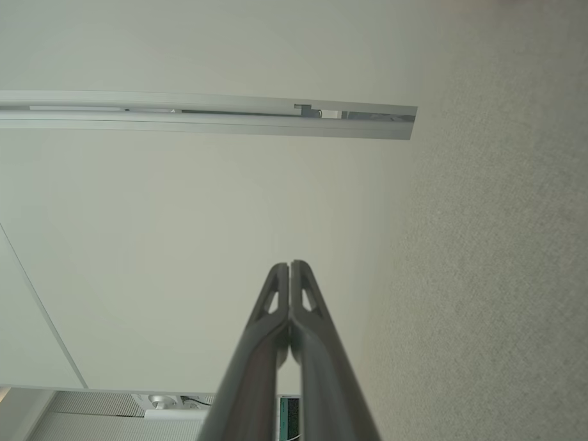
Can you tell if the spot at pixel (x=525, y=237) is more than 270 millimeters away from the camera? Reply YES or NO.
NO.
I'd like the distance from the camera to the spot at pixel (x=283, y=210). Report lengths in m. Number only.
0.674
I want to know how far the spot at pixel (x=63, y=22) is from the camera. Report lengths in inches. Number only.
20.3
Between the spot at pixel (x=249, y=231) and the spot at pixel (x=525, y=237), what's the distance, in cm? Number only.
56.0
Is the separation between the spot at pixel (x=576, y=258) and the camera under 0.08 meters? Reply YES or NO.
NO.
